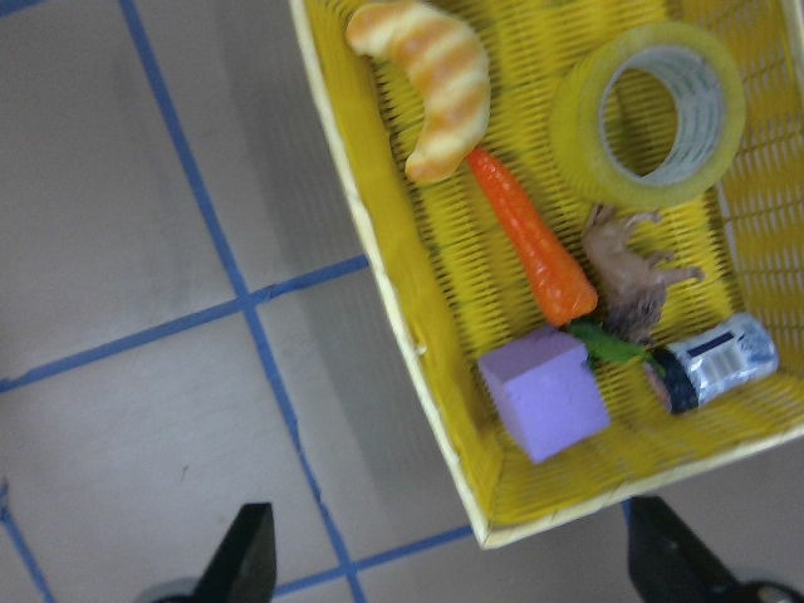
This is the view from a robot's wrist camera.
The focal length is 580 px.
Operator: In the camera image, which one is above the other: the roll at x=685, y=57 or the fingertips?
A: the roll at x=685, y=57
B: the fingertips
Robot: A
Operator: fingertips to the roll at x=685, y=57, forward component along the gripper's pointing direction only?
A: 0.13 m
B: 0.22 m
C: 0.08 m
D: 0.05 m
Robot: B
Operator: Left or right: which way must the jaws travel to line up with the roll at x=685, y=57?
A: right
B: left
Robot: A
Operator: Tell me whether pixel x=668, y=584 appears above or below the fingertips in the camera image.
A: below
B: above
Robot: A
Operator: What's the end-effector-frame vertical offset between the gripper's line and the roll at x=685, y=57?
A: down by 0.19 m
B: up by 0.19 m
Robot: B
